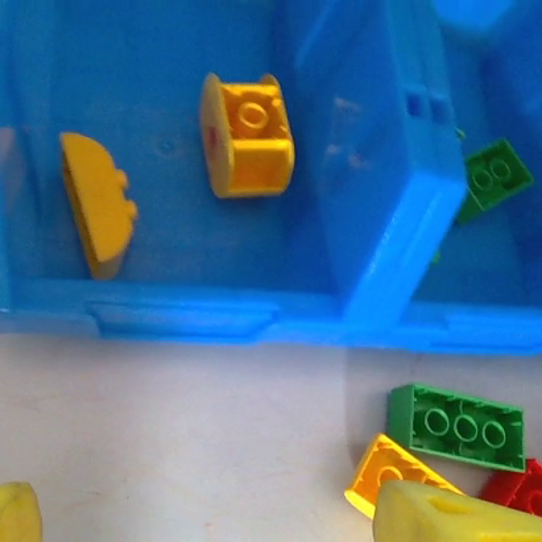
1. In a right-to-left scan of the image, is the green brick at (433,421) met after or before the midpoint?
Before
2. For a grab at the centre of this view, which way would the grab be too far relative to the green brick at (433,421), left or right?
Left
